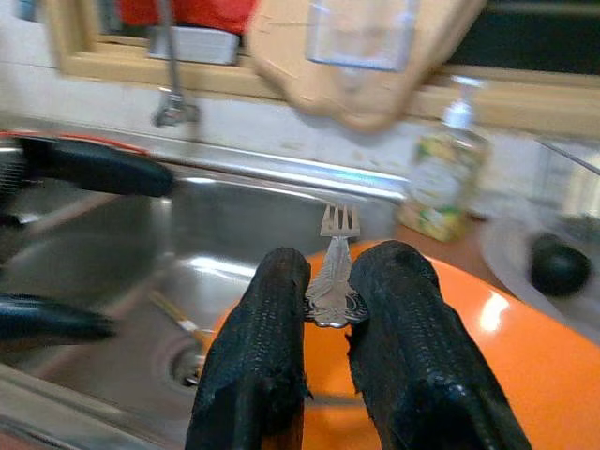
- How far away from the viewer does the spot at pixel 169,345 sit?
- Somewhere near 47.2 cm.
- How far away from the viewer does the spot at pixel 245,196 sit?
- Somewhere near 55.3 cm.
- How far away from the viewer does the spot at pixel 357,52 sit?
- Somewhere near 47.5 cm.
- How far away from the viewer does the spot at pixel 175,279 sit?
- Somewhere near 56.8 cm.
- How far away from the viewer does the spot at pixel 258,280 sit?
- Somewhere near 8.2 cm.
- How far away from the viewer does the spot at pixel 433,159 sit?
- Somewhere near 41.7 cm.
